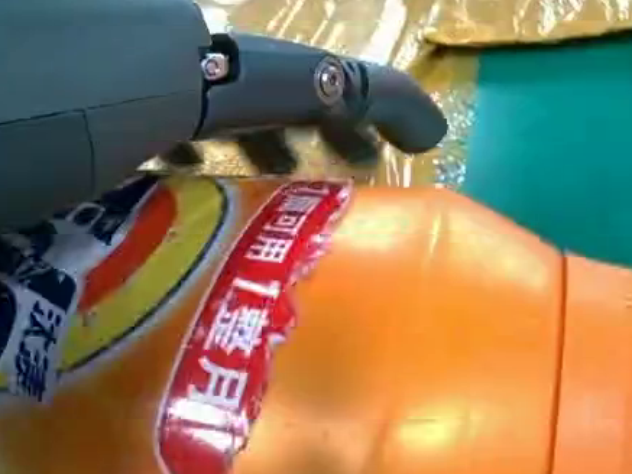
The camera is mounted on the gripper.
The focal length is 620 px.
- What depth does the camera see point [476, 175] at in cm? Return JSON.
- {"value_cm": 20.9}
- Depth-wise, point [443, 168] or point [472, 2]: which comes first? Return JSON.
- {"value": "point [443, 168]"}
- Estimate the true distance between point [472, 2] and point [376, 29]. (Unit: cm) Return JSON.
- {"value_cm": 4.3}
